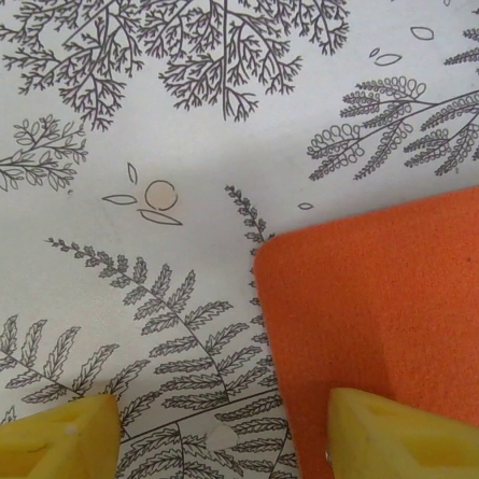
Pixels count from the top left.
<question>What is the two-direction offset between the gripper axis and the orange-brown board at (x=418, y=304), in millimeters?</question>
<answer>Right 44 millimeters, then up 22 millimeters</answer>
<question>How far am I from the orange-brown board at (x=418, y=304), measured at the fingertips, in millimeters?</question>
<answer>About 50 millimeters</answer>
